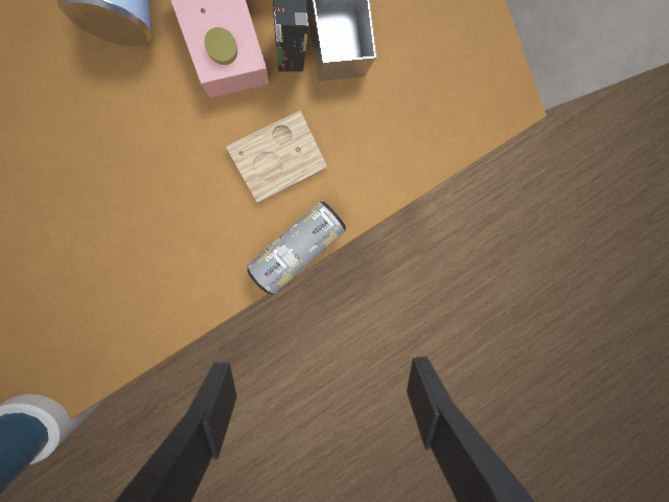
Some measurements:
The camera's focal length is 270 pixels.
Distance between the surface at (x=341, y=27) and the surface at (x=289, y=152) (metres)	0.175
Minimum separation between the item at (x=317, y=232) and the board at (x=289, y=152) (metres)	0.038
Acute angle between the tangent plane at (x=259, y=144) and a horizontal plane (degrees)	0
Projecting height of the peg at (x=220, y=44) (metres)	0.008
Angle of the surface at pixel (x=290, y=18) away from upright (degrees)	90
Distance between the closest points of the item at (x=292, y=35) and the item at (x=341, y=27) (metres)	0.014
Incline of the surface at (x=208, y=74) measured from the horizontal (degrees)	1
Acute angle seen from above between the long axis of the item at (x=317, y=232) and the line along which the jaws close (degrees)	41
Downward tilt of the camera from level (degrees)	77
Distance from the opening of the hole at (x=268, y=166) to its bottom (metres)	0.003
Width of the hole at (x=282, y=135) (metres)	0.025
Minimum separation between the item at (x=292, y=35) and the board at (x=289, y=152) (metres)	0.050
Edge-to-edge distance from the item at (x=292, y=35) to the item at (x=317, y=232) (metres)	0.168
